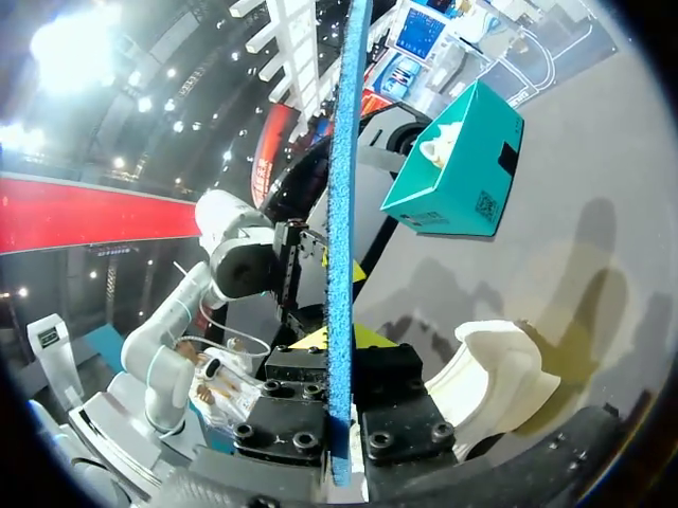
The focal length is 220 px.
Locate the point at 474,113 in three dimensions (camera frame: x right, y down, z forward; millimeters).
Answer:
(233, -234, 304)

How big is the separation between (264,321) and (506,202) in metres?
2.669

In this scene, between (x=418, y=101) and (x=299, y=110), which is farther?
(x=299, y=110)

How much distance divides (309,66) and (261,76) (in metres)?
1.746

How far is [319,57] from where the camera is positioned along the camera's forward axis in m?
5.429

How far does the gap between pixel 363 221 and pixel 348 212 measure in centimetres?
262.2

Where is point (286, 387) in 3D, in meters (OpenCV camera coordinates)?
(-0.020, 0.050, 0.065)

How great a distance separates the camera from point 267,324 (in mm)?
2462

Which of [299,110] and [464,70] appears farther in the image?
[299,110]

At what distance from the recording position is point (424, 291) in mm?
471

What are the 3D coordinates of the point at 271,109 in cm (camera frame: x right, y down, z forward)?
(-204.4, -380.3, 531.2)

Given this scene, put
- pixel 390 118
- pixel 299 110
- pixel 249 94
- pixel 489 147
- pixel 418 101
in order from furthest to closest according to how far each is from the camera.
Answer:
pixel 299 110
pixel 418 101
pixel 249 94
pixel 390 118
pixel 489 147

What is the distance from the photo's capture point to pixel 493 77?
9.080 ft

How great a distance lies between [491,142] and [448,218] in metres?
0.169

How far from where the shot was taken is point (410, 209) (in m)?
0.478

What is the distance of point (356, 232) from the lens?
2.672m

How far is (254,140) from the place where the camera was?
17.415ft

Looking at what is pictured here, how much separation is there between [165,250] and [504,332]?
650.4 cm

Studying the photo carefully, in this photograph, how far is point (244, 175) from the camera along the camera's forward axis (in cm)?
535.6

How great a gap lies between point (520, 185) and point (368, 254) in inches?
96.13

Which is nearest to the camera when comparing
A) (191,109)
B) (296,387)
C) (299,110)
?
(296,387)

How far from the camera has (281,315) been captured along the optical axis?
26.7cm
